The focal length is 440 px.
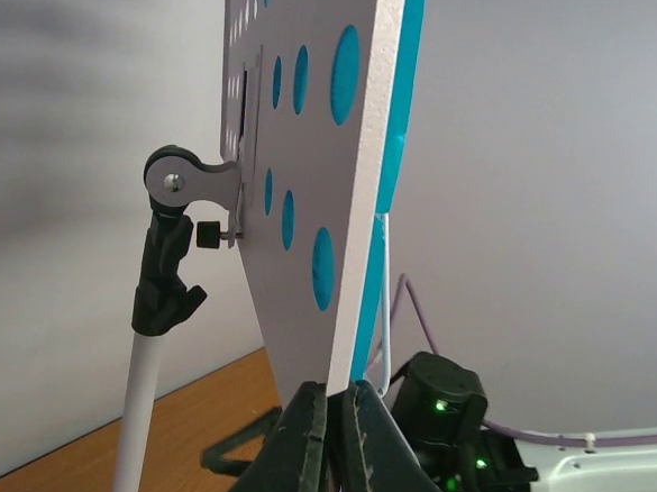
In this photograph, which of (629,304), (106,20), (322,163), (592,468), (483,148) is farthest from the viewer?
(483,148)

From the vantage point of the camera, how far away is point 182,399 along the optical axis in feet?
2.700

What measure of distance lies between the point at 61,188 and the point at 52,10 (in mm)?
187

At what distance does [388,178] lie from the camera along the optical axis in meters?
0.081

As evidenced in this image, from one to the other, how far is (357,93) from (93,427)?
81.7 centimetres

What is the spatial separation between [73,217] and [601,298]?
79.9 centimetres

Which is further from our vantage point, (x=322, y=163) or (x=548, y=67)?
(x=548, y=67)

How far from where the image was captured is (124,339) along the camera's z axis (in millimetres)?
687

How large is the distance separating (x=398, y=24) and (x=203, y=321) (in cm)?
82.1

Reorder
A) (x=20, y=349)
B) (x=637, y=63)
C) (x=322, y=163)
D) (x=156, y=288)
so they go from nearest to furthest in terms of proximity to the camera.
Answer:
(x=322, y=163), (x=156, y=288), (x=20, y=349), (x=637, y=63)

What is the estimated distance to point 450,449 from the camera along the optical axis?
0.376m

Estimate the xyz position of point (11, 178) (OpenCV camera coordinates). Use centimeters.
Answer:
(-33.9, -7.3, 46.4)

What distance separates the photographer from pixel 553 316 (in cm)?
77.0

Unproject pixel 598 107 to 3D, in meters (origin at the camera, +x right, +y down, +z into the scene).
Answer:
(0.426, -0.219, 0.689)

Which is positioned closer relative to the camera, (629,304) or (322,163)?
(322,163)

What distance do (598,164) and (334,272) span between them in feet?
2.500

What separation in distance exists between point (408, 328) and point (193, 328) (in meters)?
0.441

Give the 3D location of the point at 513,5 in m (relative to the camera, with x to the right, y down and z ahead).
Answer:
(0.312, -0.406, 0.735)

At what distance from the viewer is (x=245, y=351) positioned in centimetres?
99.5

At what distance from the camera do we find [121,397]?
739 mm

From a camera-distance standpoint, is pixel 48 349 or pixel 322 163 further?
pixel 48 349

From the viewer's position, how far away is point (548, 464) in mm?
372

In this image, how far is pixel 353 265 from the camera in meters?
0.081
